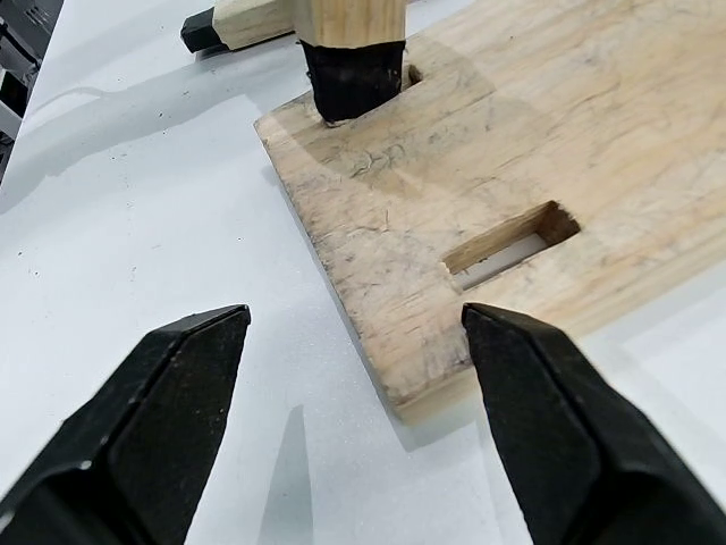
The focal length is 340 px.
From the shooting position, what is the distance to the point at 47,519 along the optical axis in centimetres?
13.2
